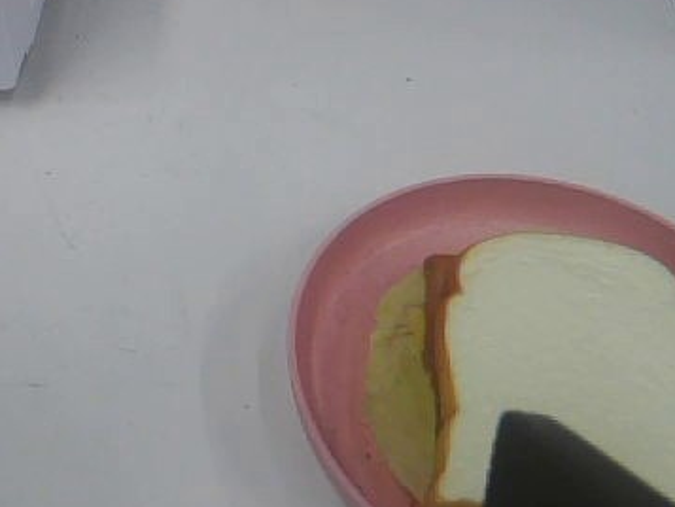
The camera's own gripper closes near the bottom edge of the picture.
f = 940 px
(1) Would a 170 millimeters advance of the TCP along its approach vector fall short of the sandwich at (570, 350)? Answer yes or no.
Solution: yes
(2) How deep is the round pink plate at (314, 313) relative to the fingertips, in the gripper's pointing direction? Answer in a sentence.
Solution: Moving straight along its axis, the tool tip reaches the level of the round pink plate at (314, 313) after 272 millimeters.
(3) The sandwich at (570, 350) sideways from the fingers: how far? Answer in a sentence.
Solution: The arm's lateral step to align the jaws with the sandwich at (570, 350) is 143 millimeters right.
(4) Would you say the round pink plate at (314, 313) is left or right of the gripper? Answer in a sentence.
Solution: Relative to my fingers, the round pink plate at (314, 313) is on my right.
